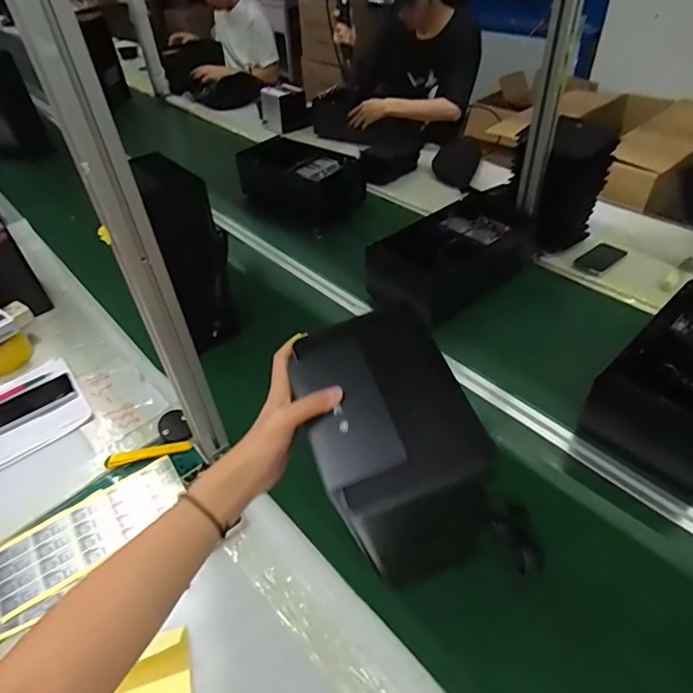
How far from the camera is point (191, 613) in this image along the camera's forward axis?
2.127 ft

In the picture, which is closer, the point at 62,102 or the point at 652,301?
the point at 62,102

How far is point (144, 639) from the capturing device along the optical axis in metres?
0.366

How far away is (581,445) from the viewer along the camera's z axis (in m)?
0.861

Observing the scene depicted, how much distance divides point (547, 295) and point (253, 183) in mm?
910

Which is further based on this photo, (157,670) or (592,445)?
(592,445)

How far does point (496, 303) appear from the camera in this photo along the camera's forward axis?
3.436 ft

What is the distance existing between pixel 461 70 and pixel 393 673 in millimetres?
1767

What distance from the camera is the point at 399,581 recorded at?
63.4 cm

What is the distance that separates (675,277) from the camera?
1.084 m

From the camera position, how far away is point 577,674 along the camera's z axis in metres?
0.786

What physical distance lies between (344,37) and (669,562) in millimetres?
1697

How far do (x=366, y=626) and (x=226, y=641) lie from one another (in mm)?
180

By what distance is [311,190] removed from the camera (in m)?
1.434

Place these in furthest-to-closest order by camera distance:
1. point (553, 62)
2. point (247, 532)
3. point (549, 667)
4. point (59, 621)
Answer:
point (553, 62), point (549, 667), point (247, 532), point (59, 621)

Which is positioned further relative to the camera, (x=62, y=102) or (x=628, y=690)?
(x=628, y=690)

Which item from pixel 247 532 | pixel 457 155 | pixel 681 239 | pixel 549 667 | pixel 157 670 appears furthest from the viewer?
pixel 457 155

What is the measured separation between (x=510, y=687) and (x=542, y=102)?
108.0 cm

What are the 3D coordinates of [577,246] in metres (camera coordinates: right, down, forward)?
(0.575, -0.248, 1.231)

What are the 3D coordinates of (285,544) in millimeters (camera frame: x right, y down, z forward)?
(-87, 281, 704)

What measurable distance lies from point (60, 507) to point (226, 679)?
0.390 metres

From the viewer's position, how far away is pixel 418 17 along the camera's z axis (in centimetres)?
164.9

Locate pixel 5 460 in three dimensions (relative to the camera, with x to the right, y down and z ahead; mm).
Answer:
(-584, 195, 848)
